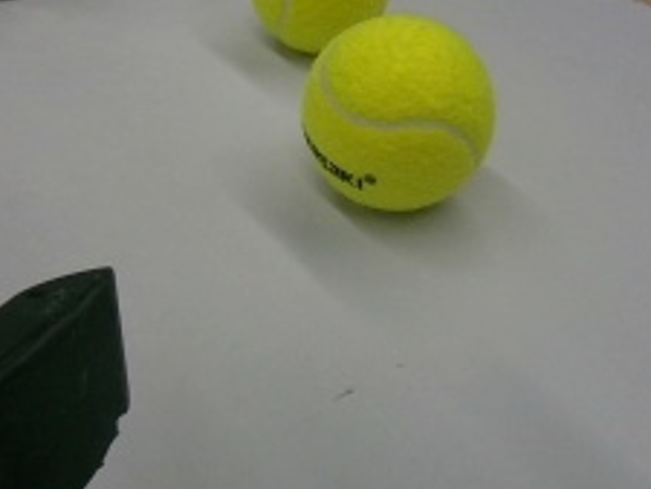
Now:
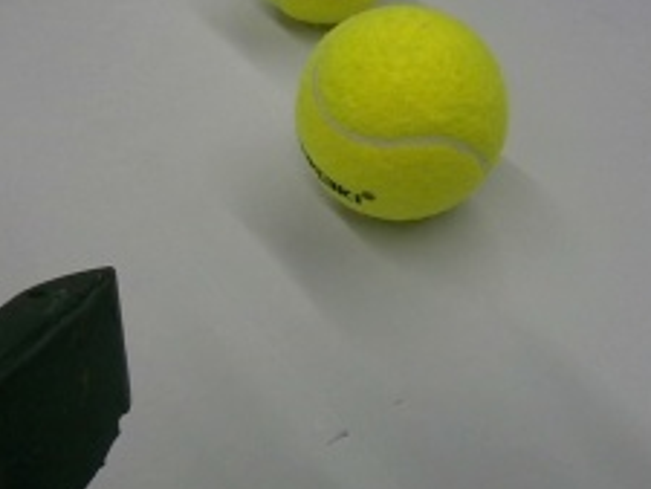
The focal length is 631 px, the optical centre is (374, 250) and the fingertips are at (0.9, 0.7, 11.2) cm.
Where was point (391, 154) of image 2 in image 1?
[393, 136]
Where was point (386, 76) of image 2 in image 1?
[389, 67]
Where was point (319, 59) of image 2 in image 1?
[327, 56]
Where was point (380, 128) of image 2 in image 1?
[384, 112]
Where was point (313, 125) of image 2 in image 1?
[321, 114]
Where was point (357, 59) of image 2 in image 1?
[363, 52]
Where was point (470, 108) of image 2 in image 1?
[464, 98]
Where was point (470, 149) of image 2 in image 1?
[463, 136]
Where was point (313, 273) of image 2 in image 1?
[317, 256]
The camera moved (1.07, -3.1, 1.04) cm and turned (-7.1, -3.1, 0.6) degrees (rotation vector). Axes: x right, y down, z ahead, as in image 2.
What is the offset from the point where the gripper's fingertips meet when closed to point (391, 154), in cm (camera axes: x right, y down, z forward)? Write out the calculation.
Same point in image 1: (393, 136)
Lens distortion: small
Without the rotation = (393, 136) rotated by (7.1, 3.1, -0.6) degrees = (427, 52)
Disparity in y = 52 - 154 = -102 px
Pixels from centre = 52 - 250 = -198 px
Depth = (focal length * move down - pixels from centre * move ahead) / disparity = (631 * (-3.1) - (-198) * 1.04) / (-102) = (-1956.1 - (-205.92)) / (-102) = -1750.18 / (-102) = 17.2 cm
Right of the camera = (x - centre x) * depth / focal length = (391 - 374) * 17.2 / 631 = 0.5 cm
Down from the camera = (y - centre y) * depth / focal length = (154 - 250) * 17.2 / 631 = -2.6 cm
Offset = (right, down, depth) - fingertips = (0.5, -2.6, 17.2) - (0.9, 0.7, 11.2) = (-0.4, -3.3, 6.0) cm
Between the fingers? no
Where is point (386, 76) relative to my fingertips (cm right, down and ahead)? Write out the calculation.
Same point in image 1: (389, 67)
Lens distortion: small
Without the rotation = (389, 67) rotated by (7.1, 3.1, -0.6) degrees = (422, -22)
Disparity in y = -22 - 76 = -98 px
Pixels from centre = -22 - 250 = -272 px
Depth = (focal length * move down - pixels from centre * move ahead) / disparity = (631 * (-3.1) - (-272) * 1.04) / (-98) = (-1956.1 - (-282.88)) / (-98) = -1673.22 / (-98) = 17.1 cm
Right of the camera = (x - centre x) * depth / focal length = (386 - 374) * 17.1 / 631 = 0.3 cm
Down from the camera = (y - centre y) * depth / focal length = (76 - 250) * 17.1 / 631 = -4.7 cm
Offset = (right, down, depth) - fingertips = (0.3, -4.7, 17.1) - (0.9, 0.7, 11.2) = (-0.6, -5.4, 5.9) cm
Between the fingers? no
